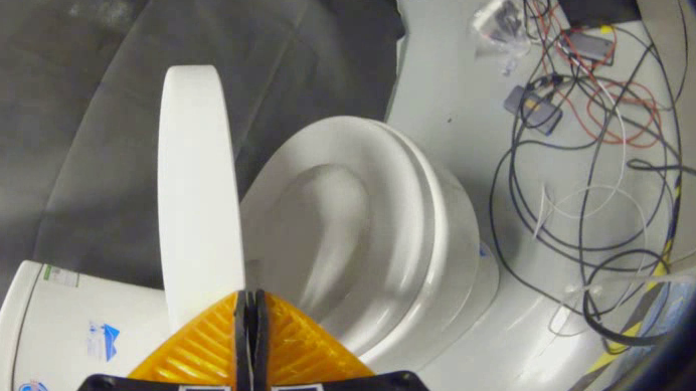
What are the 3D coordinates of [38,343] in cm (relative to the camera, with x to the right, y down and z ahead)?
(-36.5, 24.1, 23.8)

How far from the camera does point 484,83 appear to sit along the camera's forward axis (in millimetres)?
687

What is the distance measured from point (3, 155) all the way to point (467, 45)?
1.131 meters

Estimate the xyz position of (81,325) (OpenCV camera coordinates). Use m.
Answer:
(-0.347, 0.226, 0.315)

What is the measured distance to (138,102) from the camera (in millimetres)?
542

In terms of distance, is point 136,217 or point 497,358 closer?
point 497,358

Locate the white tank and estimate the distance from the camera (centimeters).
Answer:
[62,336], 27.6 centimeters

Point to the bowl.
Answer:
[334, 235]

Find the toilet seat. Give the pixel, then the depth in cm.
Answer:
(409, 195), 25.3 cm

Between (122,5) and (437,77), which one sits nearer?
(122,5)

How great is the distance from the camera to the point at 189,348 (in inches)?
3.58

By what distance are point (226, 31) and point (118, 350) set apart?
743 millimetres

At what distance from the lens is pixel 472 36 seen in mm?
738

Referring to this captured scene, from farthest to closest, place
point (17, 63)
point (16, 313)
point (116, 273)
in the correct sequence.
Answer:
point (116, 273), point (17, 63), point (16, 313)

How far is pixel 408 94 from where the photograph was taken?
85.7cm

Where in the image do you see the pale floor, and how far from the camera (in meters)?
[460,105], 0.727 meters

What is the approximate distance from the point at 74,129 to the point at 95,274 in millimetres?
376

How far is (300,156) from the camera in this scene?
14.66 inches

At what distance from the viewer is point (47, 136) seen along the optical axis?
438 millimetres

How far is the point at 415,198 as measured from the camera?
249 mm

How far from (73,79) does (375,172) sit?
0.619 metres

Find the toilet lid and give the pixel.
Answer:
(200, 185)

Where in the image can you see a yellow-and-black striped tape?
(587, 378)
